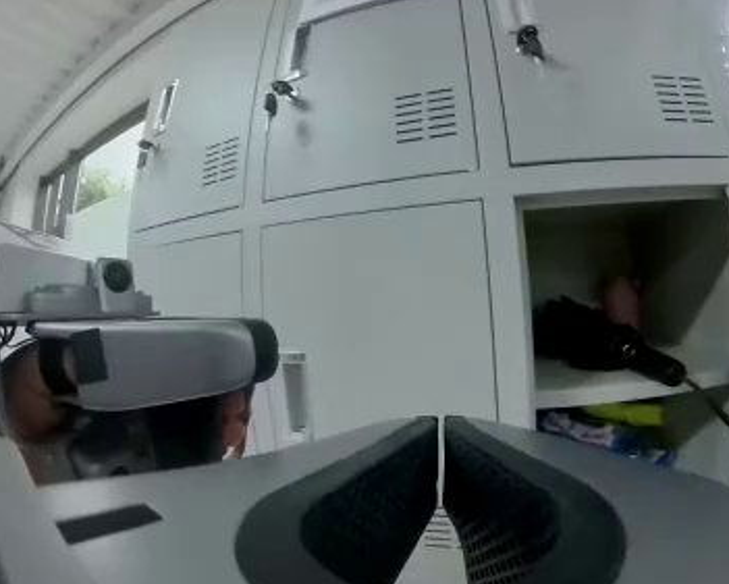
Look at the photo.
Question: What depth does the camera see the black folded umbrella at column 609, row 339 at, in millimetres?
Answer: 326mm or so.

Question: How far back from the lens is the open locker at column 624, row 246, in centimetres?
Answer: 50.7cm or so.

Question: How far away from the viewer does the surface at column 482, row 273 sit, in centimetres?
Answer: I'd say 28.1cm.

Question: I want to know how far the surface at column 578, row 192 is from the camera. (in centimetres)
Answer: About 24.5cm.

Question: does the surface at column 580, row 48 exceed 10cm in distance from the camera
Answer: yes

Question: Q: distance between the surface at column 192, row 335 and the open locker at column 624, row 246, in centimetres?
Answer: About 72.7cm.

